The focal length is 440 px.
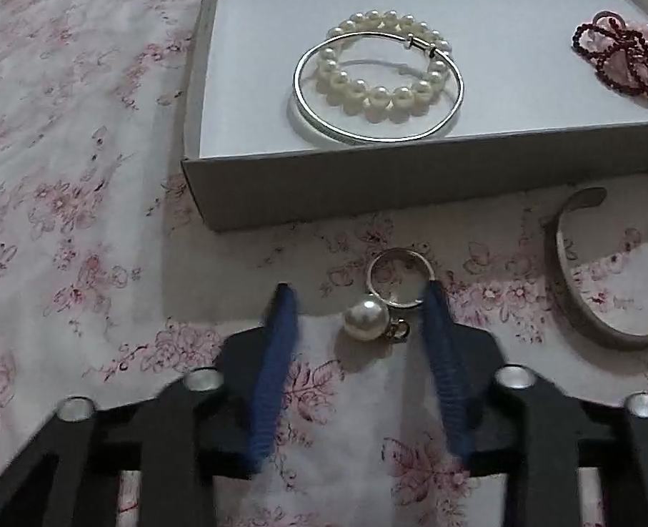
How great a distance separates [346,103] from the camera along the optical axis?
0.569 feet

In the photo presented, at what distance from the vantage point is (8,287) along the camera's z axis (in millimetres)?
137

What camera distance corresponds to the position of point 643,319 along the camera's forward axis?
125 mm

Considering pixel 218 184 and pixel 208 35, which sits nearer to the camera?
pixel 218 184

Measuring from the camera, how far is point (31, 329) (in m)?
0.130

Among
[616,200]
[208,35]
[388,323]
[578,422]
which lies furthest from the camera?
[208,35]

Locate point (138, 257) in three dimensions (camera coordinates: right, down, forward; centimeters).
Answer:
(-6.4, 0.0, 14.4)

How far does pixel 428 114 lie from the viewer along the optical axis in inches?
6.83

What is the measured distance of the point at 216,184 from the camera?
12.7 centimetres

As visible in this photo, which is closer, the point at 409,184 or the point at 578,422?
the point at 578,422

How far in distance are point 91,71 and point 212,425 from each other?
0.210 m

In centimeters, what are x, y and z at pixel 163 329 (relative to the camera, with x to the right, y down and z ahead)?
(-5.0, 2.2, 13.2)

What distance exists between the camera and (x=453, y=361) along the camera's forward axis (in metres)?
0.088

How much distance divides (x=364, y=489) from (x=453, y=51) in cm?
19.8

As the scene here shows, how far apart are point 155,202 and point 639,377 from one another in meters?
0.181

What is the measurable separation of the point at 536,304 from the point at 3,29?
1.283 feet

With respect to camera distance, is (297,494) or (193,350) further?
(193,350)

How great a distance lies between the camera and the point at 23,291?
0.449 feet

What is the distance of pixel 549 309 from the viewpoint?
0.130 metres

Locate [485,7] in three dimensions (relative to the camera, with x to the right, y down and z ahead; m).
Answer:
(0.098, -0.154, 0.223)

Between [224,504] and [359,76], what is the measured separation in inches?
6.96

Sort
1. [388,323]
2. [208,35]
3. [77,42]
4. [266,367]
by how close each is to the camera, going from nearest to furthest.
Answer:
[266,367] < [388,323] < [208,35] < [77,42]

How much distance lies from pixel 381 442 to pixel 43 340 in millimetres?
113
